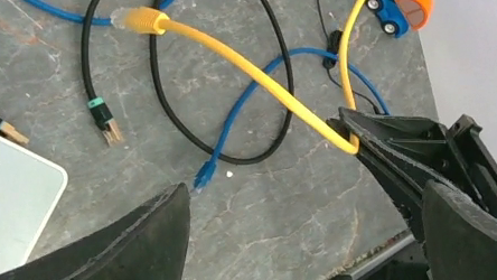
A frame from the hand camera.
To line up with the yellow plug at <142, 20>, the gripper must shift left.
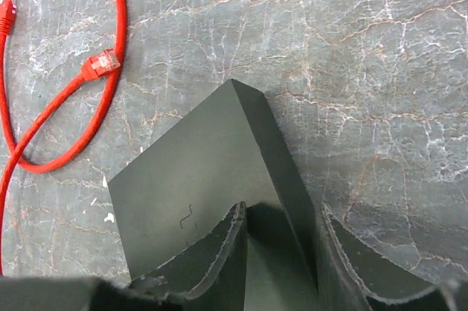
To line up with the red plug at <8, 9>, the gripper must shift left.
